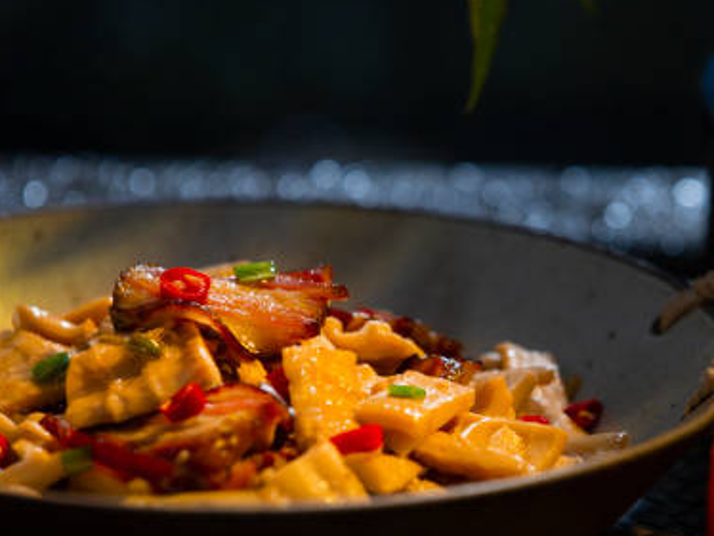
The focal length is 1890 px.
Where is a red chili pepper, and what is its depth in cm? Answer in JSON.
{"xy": [109, 453], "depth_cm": 57.4}
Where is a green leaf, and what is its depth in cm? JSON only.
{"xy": [485, 0], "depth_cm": 72.0}
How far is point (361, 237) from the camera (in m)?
0.785
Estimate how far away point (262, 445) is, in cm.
58.4
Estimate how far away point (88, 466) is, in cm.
57.5
